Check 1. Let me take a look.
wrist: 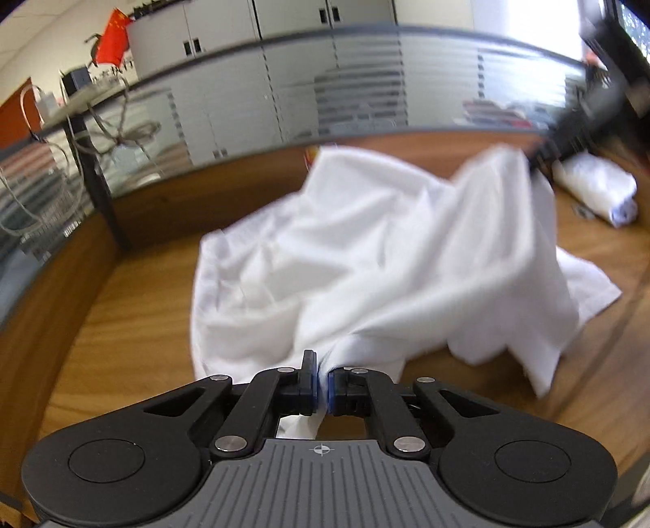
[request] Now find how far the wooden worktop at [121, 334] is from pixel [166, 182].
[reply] 0.292 m
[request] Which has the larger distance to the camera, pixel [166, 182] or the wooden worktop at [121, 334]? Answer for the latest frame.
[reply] pixel [166, 182]
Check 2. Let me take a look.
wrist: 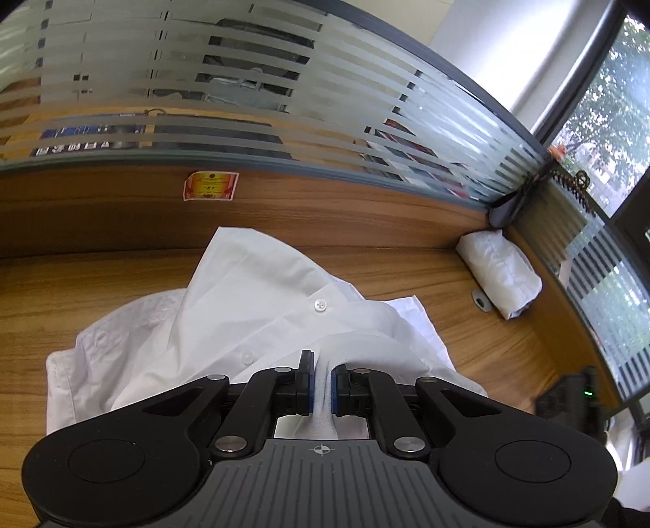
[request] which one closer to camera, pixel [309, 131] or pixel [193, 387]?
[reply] pixel [193, 387]
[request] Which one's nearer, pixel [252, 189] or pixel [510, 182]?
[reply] pixel [252, 189]
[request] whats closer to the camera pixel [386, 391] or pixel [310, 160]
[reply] pixel [386, 391]
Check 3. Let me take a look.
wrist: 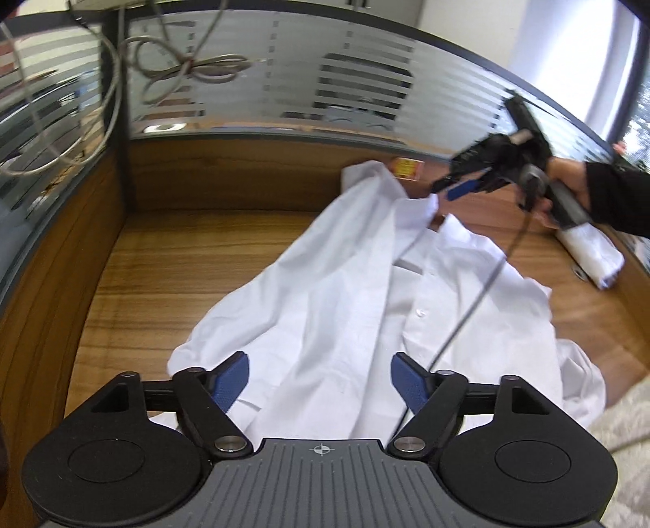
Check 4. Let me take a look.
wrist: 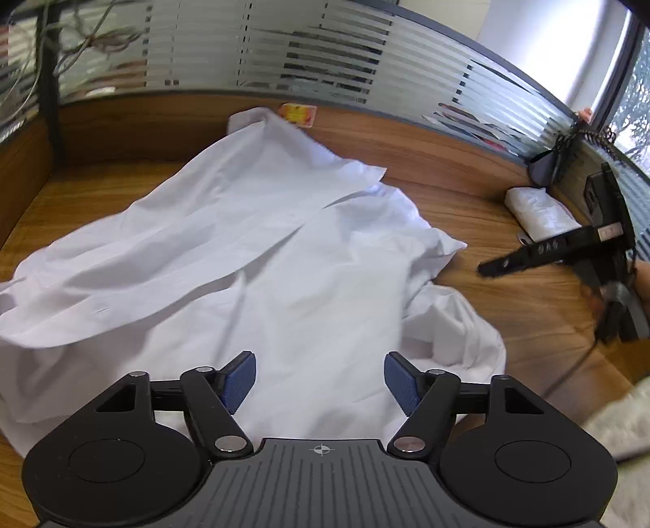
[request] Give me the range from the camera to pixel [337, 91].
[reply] 0.443 m
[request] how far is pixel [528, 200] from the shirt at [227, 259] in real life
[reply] 0.700 m
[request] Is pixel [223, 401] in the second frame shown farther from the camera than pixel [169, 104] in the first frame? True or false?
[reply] false
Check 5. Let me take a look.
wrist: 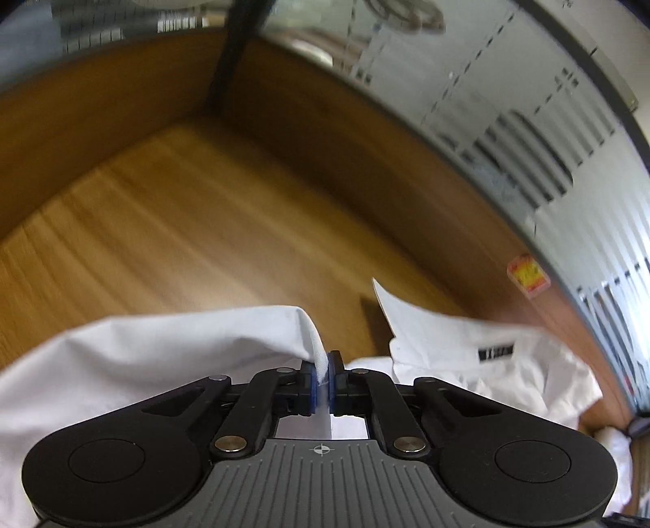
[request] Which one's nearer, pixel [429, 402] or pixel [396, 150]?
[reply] pixel [429, 402]
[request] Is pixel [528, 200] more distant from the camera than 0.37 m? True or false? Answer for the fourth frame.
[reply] true
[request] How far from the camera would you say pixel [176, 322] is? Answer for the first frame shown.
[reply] 0.376 m
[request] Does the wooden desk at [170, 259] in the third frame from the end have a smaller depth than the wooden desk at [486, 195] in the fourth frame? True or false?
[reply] true
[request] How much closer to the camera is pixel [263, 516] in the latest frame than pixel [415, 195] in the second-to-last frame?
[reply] 0.523 m
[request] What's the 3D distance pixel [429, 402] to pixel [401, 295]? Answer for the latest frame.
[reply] 0.253 m
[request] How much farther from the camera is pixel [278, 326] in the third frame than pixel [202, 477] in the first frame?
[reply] 0.261 m
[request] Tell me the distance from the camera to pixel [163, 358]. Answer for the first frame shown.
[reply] 0.329 m
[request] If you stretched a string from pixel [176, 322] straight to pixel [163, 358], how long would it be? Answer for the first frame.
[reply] 0.061 m
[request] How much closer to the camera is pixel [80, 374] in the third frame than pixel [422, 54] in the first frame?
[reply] 0.182 m
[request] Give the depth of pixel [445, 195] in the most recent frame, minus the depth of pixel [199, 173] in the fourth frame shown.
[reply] -0.083 m
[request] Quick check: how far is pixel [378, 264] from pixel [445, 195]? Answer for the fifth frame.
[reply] 0.105 m
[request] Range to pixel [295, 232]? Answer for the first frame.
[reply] 0.352 m
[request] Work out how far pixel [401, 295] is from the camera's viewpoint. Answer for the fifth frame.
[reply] 0.320 m
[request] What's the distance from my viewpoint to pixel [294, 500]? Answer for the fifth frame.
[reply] 0.039 m
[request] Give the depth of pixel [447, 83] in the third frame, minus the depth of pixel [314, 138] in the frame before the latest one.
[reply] -0.106 m
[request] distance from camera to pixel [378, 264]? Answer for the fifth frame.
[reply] 0.328 m
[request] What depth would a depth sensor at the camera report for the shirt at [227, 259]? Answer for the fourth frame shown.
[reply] 0.291 m
